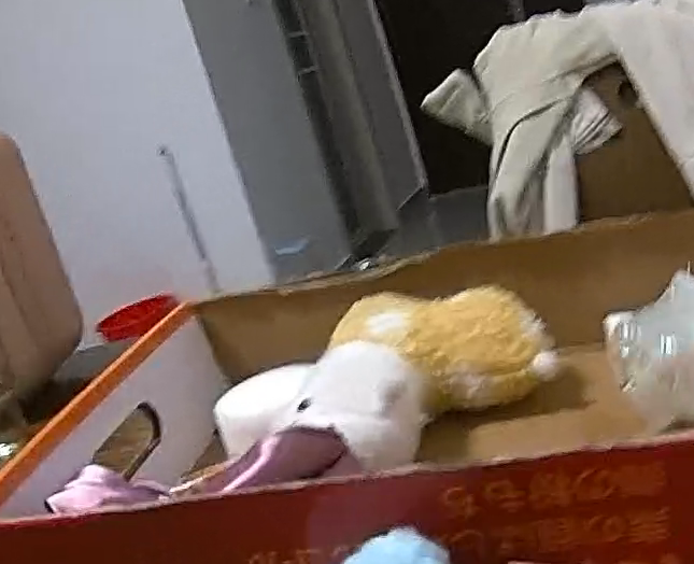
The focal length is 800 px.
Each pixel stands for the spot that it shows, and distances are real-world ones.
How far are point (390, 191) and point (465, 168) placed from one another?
0.610 metres

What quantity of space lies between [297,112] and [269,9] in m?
0.485

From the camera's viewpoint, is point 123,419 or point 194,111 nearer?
point 123,419

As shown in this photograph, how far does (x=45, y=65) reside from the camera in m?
2.859

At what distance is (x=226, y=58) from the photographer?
2.916m

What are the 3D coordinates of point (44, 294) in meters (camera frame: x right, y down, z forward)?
(-0.248, 0.001, 0.634)

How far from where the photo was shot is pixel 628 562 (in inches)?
7.77

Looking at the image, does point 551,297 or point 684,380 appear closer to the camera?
point 684,380

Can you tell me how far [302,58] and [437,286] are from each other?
3547 millimetres

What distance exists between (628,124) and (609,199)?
0.107 meters

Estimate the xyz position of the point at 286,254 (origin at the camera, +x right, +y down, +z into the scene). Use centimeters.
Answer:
(-22.7, -10.7, 305.5)

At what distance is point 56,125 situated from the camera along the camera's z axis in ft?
9.636

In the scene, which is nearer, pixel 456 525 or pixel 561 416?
pixel 456 525

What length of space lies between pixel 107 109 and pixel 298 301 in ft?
8.683

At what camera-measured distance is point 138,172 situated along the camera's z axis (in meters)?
2.921

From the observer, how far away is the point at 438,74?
465.6 cm

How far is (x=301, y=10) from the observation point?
12.809 ft

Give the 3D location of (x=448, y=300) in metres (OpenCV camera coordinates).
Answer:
(0.047, 0.008, 0.376)

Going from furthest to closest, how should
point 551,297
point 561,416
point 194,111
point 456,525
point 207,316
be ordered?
point 194,111 → point 207,316 → point 551,297 → point 561,416 → point 456,525

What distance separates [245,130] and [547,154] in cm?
205.0

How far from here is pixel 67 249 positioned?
10.188ft

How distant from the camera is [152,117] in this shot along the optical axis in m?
2.828

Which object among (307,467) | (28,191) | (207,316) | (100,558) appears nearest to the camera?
(100,558)
